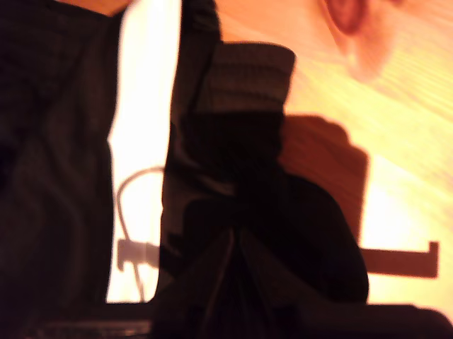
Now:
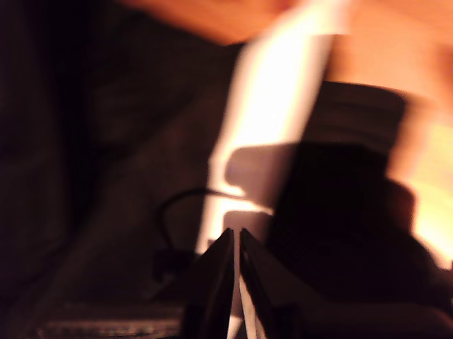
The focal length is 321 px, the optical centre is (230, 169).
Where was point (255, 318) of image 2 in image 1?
on the gripper
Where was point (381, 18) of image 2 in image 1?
out of view
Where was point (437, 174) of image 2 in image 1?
[305, 109]
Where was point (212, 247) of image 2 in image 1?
on the gripper
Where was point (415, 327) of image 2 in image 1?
on the gripper
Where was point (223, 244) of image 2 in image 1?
on the gripper
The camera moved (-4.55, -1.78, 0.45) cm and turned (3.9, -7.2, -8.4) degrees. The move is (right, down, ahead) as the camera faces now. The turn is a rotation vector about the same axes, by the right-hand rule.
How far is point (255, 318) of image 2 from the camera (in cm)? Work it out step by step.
Match in image 1: it moves with the camera, so can't triangulate
Estimated depth ≈ 9.2 cm
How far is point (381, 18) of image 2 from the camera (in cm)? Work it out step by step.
Match in image 1: out of view, so can't triangulate
Estimated depth ≈ 21.8 cm
